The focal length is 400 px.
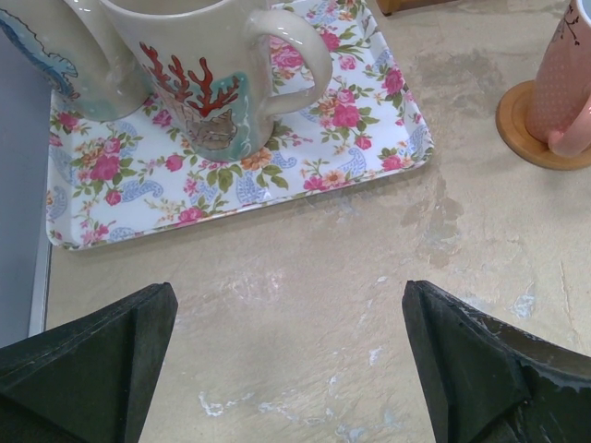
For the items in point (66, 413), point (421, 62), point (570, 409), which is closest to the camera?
point (570, 409)

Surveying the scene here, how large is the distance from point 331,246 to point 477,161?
0.454 ft

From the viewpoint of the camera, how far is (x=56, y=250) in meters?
0.305

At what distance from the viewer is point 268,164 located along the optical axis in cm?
31.9

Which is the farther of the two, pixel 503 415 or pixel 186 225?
pixel 186 225

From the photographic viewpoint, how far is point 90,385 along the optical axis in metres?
0.094

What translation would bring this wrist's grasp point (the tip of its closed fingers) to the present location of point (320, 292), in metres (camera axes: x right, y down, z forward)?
(0.020, 0.022, 0.126)

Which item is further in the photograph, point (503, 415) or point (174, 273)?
point (174, 273)

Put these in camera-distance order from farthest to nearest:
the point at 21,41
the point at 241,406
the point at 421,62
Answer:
the point at 421,62 > the point at 21,41 > the point at 241,406

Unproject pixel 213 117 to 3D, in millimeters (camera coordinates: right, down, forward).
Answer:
(-54, -69, 266)

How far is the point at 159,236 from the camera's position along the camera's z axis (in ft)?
0.991

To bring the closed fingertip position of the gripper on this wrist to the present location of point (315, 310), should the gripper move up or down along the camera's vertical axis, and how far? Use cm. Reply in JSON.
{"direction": "down", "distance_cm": 3.4}

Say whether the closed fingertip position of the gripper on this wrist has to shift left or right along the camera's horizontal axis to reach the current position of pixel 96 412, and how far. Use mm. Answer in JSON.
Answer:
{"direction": "left", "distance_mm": 46}

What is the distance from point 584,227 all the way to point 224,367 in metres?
0.274

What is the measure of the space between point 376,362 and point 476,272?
9.4 centimetres

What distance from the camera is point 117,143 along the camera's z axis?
0.339m

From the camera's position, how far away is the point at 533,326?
0.829ft

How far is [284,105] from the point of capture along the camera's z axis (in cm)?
26.5

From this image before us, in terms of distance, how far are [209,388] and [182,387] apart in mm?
17

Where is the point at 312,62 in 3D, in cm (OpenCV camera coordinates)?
(0.9, -8.6, 21.5)

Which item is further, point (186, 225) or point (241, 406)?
point (186, 225)

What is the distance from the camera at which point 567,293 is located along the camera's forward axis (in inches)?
10.24

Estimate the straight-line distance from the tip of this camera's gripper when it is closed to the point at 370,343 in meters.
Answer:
0.131

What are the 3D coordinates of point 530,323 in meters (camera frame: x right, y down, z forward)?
(0.155, 0.067, 0.254)

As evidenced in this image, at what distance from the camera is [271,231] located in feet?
0.974

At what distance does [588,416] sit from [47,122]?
0.475 m
